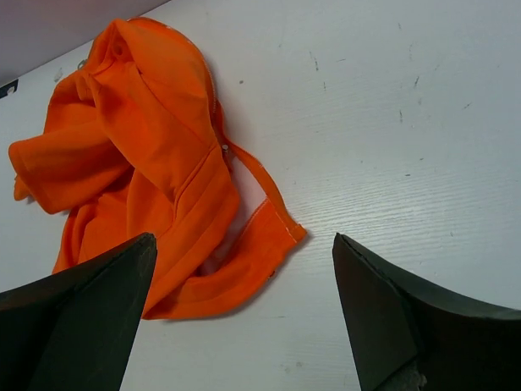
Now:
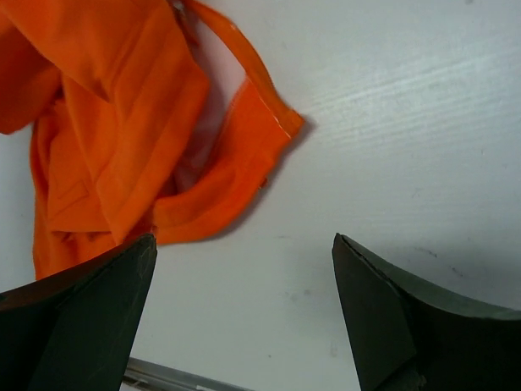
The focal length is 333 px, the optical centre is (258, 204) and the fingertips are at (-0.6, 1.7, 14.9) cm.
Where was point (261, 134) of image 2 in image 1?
[274, 238]
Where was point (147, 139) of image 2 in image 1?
[194, 232]
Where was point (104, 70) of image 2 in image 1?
[179, 183]
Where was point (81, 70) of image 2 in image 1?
[163, 180]
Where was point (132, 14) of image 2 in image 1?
[201, 151]
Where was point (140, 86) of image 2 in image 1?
[199, 196]
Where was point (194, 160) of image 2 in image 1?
[217, 252]
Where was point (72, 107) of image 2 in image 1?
[130, 202]
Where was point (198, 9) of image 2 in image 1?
[236, 151]
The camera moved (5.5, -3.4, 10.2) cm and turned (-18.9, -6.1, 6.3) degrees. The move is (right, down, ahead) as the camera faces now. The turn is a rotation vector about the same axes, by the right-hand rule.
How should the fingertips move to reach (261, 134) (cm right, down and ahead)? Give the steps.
Same point in image 1: (274, 238)
Lens distortion: small
Without the rotation = (274, 238) rotated by (18.9, 6.1, -6.3) degrees = (308, 122)
Parallax in x = 308 - 261 = 47 px
Pixels from centre = 308 - 258 = 50 px
Depth = (focal length × move right - pixels from centre × move ahead) / parallax = (333 × 5.5 - 50 × 10.2) / 47 = (1831.5 - 510) / 47 = 1321.5 / 47 = 28.1 cm
Right of the camera = (x - centre x) × depth / focal length = (261 - 258) × 28.1 / 333 = 0.3 cm
Down from the camera = (y - centre y) × depth / focal length = (134 - 204) × 28.1 / 333 = -5.9 cm
Offset = (right, down, depth) - fingertips = (0.3, -5.9, 28.1) - (-0.6, 1.7, 14.9) = (0.9, -7.6, 13.2) cm
Would closing now pinch that exact spot? no
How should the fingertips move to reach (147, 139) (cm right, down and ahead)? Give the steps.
Same point in image 1: (194, 232)
Lens distortion: small
Without the rotation = (194, 232) rotated by (18.9, 6.1, -6.3) degrees = (227, 126)
Parallax in x = 227 - 147 = 80 px
Pixels from centre = 227 - 258 = -31 px
Depth = (focal length × move right - pixels from centre × move ahead) / parallax = (333 × 5.5 - (-31) × 10.2) / 80 = (1831.5 - (-316.2)) / 80 = 2147.7 / 80 = 26.8 cm
Right of the camera = (x - centre x) × depth / focal length = (147 - 258) × 26.8 / 333 = -8.9 cm
Down from the camera = (y - centre y) × depth / focal length = (139 - 204) × 26.8 / 333 = -5.2 cm
Offset = (right, down, depth) - fingertips = (-8.9, -5.2, 26.8) - (-0.6, 1.7, 14.9) = (-8.3, -6.9, 11.9) cm
Would closing now pinch that exact spot? no
